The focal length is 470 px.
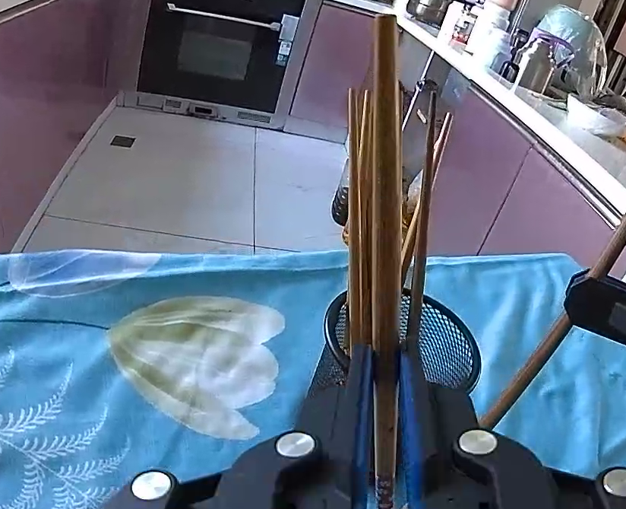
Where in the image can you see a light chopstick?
(385, 230)

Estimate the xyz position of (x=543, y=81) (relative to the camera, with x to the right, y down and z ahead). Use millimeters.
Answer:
(683, -524, 1216)

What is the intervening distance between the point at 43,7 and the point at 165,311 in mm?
1159

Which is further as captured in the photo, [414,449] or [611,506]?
[414,449]

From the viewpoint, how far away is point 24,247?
1.308 m

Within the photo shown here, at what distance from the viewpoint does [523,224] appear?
98.0cm

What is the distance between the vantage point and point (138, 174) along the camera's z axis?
1.821m

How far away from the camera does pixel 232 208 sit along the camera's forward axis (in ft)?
5.925

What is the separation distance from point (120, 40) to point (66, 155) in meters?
0.741

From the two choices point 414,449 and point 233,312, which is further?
point 233,312

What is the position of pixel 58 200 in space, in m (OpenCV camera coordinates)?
(-0.955, -0.185, 1.546)

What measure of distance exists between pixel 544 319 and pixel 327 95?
212.9 centimetres

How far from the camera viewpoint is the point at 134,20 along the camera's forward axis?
1.974 m

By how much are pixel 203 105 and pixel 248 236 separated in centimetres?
101.5

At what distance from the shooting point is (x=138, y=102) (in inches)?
89.25

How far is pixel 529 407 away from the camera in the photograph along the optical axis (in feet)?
1.144

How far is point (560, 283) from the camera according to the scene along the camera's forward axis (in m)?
0.521

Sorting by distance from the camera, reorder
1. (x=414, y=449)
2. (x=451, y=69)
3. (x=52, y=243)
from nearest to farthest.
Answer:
(x=414, y=449), (x=52, y=243), (x=451, y=69)
